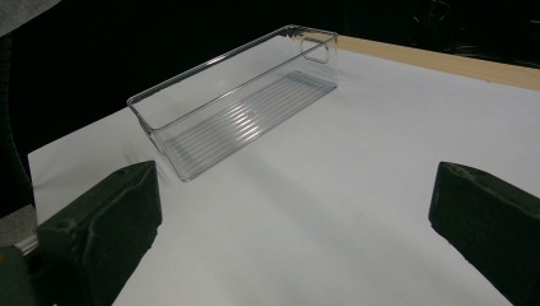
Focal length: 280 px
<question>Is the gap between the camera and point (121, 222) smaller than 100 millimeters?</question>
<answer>yes</answer>
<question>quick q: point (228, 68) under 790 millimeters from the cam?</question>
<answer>yes</answer>
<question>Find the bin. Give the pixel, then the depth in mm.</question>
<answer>(236, 117), 377 millimeters</answer>
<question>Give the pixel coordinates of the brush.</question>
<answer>No brush in view, so I can't say.</answer>
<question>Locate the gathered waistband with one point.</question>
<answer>The camera can't see the gathered waistband from here.</answer>
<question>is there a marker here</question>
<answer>no</answer>
